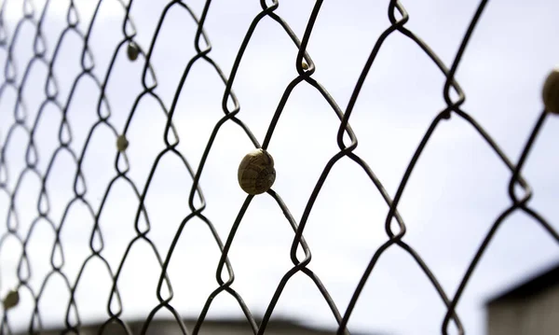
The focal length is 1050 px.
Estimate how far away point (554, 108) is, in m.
0.28
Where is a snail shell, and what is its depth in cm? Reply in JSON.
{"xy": [256, 172], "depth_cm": 35.9}
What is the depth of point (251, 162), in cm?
36.0
